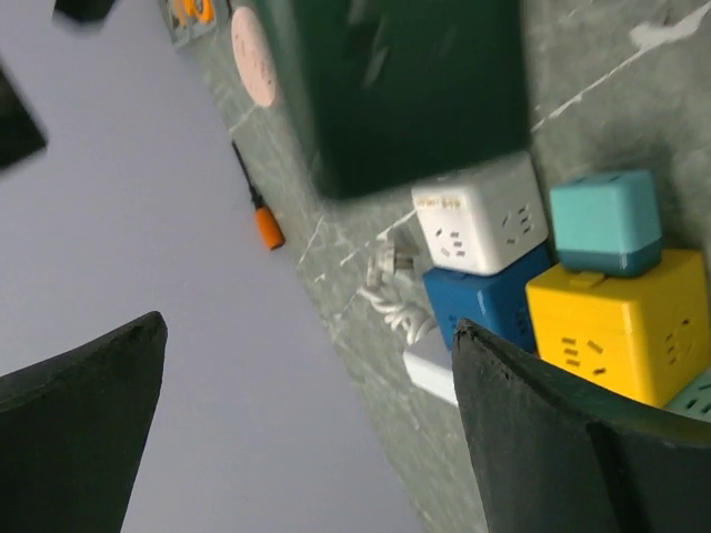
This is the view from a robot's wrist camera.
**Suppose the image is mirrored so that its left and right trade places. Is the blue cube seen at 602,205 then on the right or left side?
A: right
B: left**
B

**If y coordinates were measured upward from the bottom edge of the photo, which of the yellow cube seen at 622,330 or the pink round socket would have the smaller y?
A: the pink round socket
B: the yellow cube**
B

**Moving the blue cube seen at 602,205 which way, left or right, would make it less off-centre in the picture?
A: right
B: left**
B

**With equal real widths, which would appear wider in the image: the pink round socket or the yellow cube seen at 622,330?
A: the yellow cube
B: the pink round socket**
A

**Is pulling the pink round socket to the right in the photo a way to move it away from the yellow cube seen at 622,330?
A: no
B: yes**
A

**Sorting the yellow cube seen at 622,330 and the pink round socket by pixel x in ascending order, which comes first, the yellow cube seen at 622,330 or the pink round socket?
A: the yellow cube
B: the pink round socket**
B

